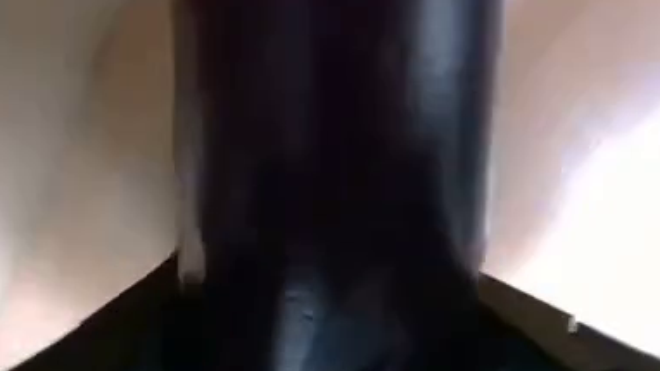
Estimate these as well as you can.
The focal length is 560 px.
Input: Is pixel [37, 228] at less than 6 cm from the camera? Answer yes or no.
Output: No
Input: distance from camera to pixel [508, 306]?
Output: ~8.4 cm
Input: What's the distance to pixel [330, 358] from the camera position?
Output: ~7.3 cm
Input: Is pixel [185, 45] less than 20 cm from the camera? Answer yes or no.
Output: Yes
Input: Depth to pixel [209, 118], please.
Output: ~6.6 cm
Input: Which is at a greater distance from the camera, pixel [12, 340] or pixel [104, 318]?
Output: Pixel [12, 340]
